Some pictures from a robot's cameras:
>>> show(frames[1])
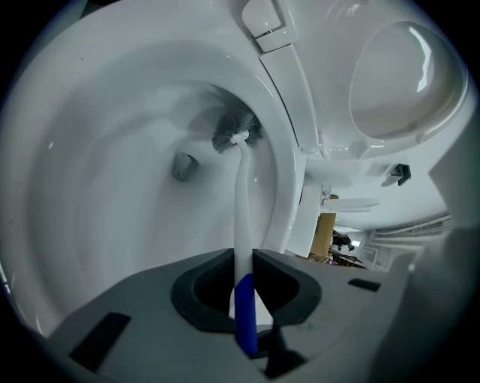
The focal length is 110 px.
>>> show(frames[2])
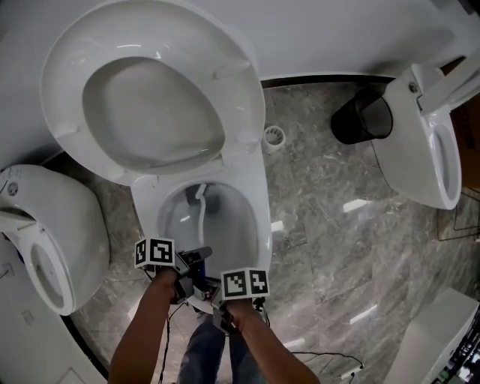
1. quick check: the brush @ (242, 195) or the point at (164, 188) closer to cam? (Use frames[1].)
In the depth comparison of the brush @ (242, 195) and the point at (164, 188), the closer one is the brush @ (242, 195).
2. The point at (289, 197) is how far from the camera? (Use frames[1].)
Measured from the camera, the point at (289, 197) is 230 mm away.
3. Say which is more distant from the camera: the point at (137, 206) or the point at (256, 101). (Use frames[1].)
Of the point at (137, 206) and the point at (256, 101), the one farther from the camera is the point at (137, 206).
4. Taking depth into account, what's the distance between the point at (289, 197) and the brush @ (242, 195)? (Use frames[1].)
The actual distance between the point at (289, 197) and the brush @ (242, 195) is close to 151 mm.
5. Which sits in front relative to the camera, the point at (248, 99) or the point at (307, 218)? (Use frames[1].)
Of the point at (248, 99) and the point at (307, 218), the camera is closer to the point at (248, 99).
